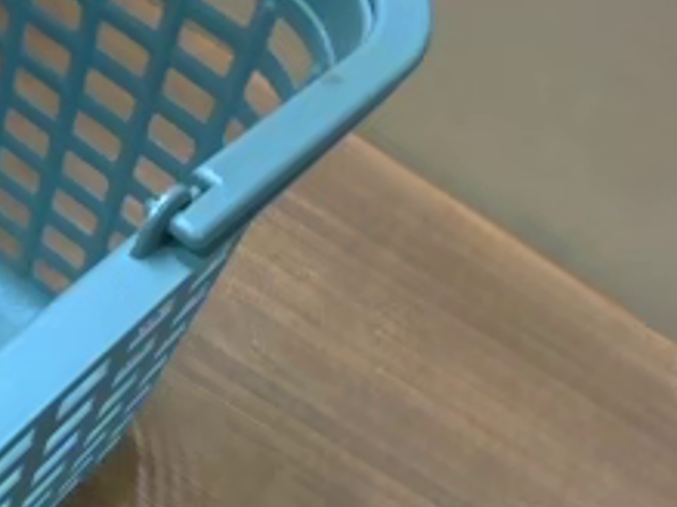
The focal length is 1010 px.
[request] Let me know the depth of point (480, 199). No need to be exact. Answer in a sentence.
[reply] In camera coordinates, point (480, 199) has a depth of 75 centimetres.
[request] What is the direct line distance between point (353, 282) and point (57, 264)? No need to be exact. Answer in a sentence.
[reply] Point (353, 282) and point (57, 264) are 22 centimetres apart.
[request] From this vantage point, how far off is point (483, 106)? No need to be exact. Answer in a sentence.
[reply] The z-distance from the camera to point (483, 106) is 71 centimetres.
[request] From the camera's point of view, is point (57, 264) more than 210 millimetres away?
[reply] yep
